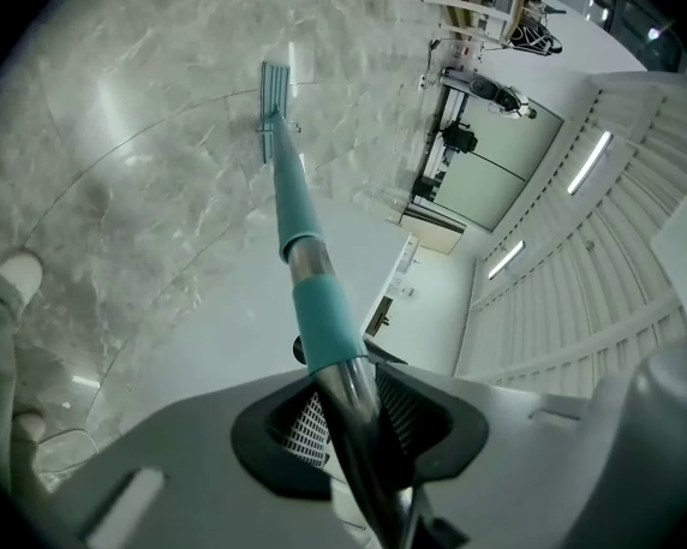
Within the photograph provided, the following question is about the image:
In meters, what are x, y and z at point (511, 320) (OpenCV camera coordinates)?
(3.008, 0.814, 2.458)

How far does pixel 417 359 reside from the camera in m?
3.394

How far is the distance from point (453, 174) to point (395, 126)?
3298 millimetres

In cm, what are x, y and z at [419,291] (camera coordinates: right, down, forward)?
(185.4, 40.7, 417.0)

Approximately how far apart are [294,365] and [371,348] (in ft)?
0.809

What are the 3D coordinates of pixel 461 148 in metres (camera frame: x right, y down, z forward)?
(2.392, -2.644, 2.877)

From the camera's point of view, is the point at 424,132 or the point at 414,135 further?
the point at 424,132

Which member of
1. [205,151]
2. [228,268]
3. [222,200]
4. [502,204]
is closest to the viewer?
[205,151]

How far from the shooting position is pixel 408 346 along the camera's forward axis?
353.3cm

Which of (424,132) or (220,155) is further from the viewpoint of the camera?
(424,132)

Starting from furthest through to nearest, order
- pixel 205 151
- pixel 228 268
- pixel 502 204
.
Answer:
pixel 502 204 → pixel 228 268 → pixel 205 151

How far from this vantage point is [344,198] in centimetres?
124.9

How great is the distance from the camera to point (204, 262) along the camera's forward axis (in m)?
0.541

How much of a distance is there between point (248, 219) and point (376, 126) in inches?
46.12

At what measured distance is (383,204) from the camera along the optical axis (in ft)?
7.570

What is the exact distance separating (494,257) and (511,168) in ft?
7.517

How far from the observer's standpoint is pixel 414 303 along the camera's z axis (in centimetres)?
401.4

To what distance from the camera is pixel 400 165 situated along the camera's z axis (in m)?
2.215

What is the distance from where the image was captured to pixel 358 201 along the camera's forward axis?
150.1cm

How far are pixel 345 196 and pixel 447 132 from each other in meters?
3.498

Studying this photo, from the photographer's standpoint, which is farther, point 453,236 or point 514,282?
point 453,236

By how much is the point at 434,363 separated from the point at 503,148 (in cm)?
487.5

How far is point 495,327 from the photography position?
2.800 m
